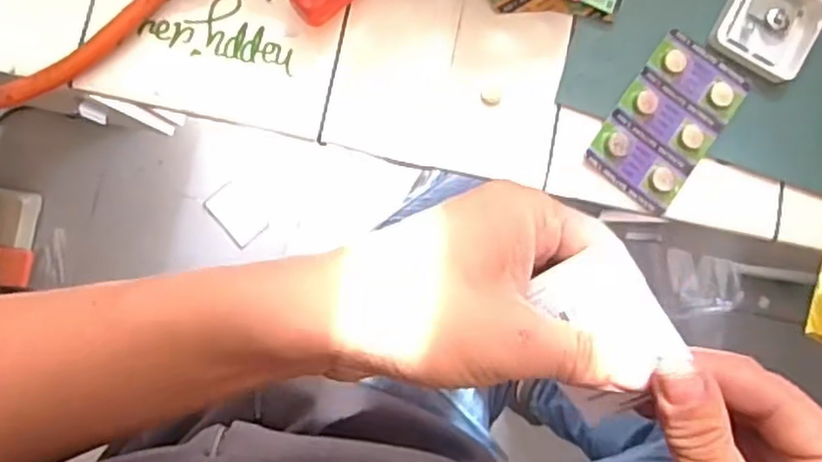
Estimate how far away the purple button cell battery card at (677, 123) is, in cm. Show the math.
Endpoints: (715, 56), (621, 190)
Physical size ≈ 8.1 cm
Apparent size = √((715 - 621)² + (190 - 56)²) = 164 px
Focal length ≈ 700 px
Depth = focal length · physical size / apparent size = 700 · 8.1 / 164 = 34.6 cm
